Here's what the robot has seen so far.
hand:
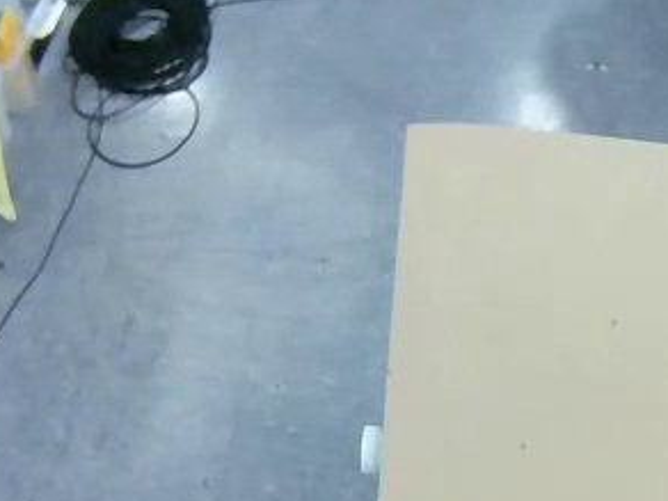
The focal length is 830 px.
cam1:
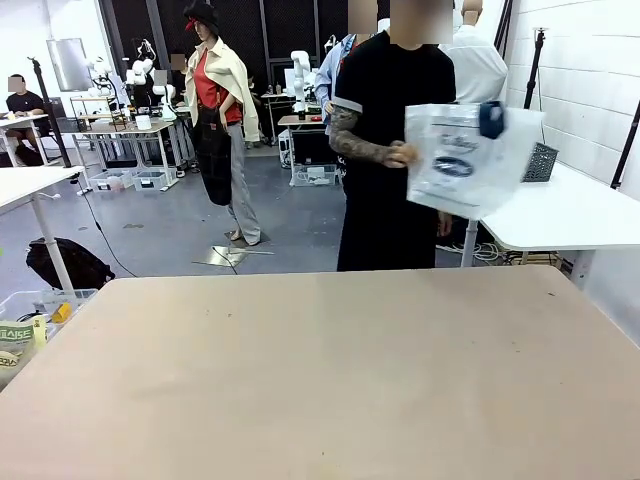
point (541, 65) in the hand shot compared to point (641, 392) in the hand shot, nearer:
point (641, 392) in the hand shot
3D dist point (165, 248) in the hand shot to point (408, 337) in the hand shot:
43.5 in
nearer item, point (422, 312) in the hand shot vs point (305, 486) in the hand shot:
point (422, 312) in the hand shot
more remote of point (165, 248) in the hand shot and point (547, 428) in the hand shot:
point (165, 248) in the hand shot
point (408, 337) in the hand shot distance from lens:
18.4 in
